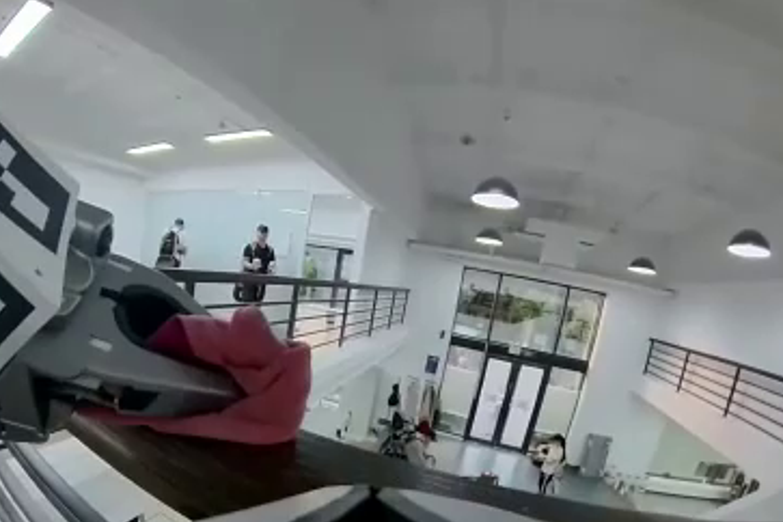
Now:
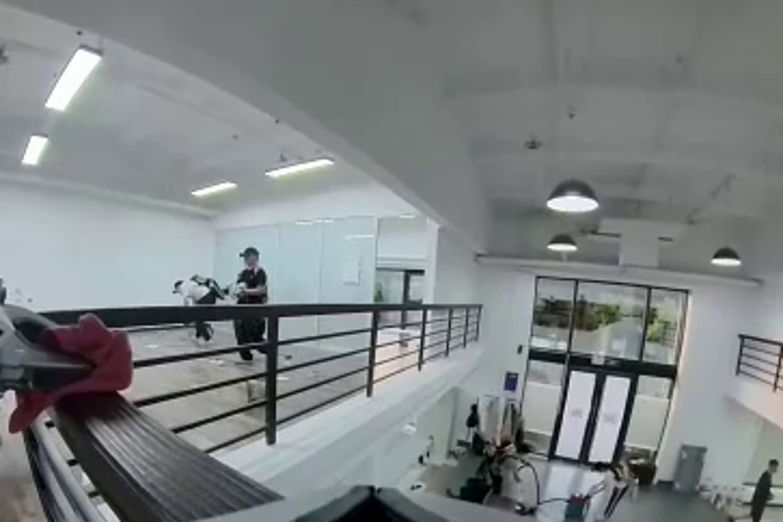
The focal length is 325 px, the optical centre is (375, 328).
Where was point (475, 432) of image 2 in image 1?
[395, 411]
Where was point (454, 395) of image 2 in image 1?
[376, 374]
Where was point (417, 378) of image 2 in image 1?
[337, 353]
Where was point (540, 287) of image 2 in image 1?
[467, 278]
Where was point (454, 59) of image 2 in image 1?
[402, 49]
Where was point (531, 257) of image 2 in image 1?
[460, 248]
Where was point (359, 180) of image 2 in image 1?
[297, 157]
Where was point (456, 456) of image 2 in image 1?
[376, 433]
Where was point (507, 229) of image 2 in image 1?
[440, 220]
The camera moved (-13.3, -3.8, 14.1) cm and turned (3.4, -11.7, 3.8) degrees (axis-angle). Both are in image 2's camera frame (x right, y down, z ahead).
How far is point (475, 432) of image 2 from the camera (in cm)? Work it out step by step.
Same point in image 1: (395, 411)
Lens distortion: small
With the camera's turn undone = (395, 411) rotated by (-3.4, 11.7, -3.8) degrees = (471, 432)
Shift in x = 471 - 475 = -4 px, too small to triangulate
Depth by eye ≈ 738.0 cm
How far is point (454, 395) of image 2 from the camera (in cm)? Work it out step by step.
Same point in image 1: (376, 374)
Lens distortion: small
With the camera's turn undone = (376, 374) rotated by (-3.4, 11.7, -3.8) degrees = (448, 393)
Shift in x = 448 - 454 = -6 px, too small to triangulate
Depth by eye ≈ 754.6 cm
